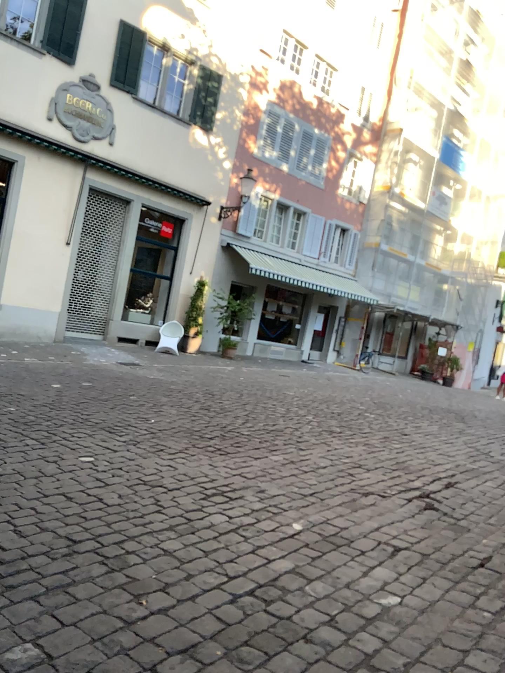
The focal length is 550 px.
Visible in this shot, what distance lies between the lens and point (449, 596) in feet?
8.66

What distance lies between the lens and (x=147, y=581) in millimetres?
2506

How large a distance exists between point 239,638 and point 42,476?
2230 mm

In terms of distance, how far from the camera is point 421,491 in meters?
4.46

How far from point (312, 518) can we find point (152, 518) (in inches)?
40.4

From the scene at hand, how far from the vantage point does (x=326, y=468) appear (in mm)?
4871

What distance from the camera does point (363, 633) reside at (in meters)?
2.26

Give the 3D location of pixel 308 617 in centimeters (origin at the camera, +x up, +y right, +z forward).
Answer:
(-122, 24, 233)

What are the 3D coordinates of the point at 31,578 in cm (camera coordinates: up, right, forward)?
(-109, -96, 242)

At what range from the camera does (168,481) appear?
4.04 metres

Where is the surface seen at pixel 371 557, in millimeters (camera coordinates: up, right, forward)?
(-1248, 652, 3018)

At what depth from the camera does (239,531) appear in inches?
127

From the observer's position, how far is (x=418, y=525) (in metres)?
3.62

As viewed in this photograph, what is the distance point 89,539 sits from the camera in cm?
290
